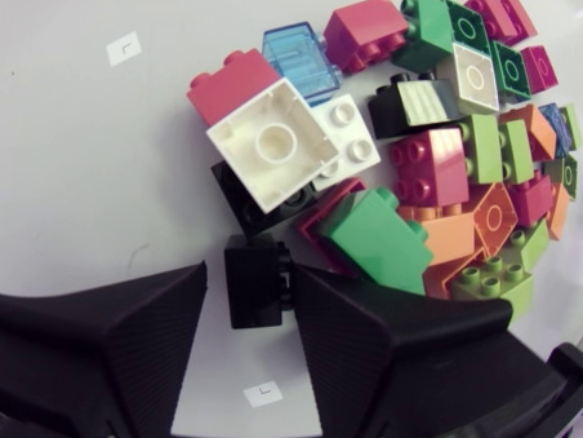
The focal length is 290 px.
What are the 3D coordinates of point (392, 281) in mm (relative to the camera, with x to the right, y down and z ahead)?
(31, 19, 84)

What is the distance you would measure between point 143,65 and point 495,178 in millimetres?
180

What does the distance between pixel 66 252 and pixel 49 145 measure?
0.059 m

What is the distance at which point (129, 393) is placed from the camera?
0.137 ft

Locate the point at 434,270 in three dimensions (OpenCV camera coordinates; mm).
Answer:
(72, 27, 134)

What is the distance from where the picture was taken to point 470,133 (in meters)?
0.113

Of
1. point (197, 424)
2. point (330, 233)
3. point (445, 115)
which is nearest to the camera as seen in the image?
point (330, 233)

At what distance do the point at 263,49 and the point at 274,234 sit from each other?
79 millimetres

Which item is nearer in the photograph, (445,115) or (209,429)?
(445,115)

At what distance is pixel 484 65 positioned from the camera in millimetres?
119

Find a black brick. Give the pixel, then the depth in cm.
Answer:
[258,282], 9.7 cm

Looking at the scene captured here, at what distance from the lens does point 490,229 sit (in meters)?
0.127

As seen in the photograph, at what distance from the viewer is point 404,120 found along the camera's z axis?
0.107 m

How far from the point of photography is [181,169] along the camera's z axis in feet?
0.406

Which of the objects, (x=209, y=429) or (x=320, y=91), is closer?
(x=320, y=91)

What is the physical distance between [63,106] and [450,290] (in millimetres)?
218

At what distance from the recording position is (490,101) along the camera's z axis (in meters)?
0.121

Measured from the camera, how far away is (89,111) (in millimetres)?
113

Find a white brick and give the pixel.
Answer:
(279,145)
